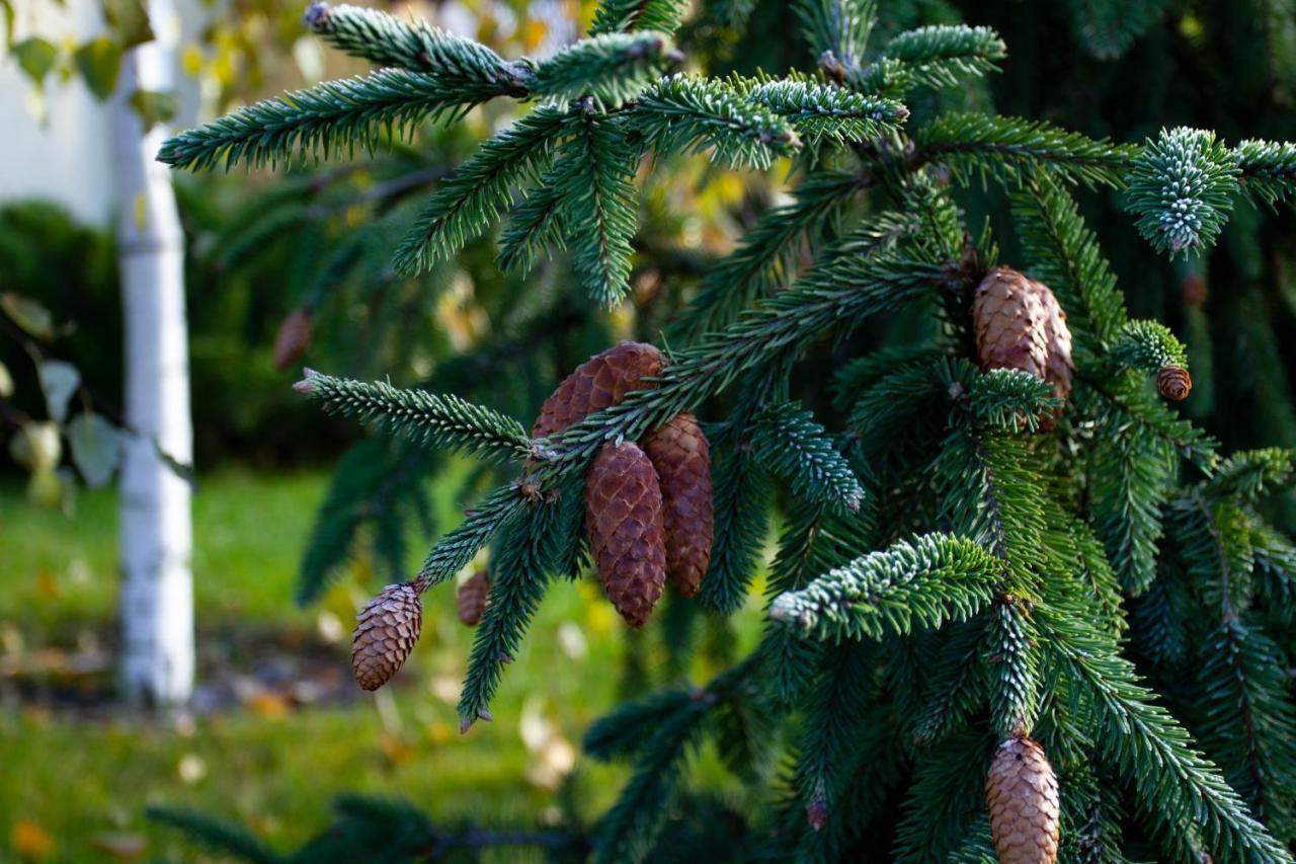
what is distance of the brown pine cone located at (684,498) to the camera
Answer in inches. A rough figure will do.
Depth: 33 inches.

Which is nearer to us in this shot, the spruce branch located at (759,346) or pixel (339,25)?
That would be pixel (339,25).

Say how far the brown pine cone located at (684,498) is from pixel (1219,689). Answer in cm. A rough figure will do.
That's roughly 31 centimeters.

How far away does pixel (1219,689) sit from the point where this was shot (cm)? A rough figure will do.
Pixel (1219,689) sits about 93 centimeters away.

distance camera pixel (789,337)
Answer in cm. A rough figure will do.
90 centimeters from the camera.

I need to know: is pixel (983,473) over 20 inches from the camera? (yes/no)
yes

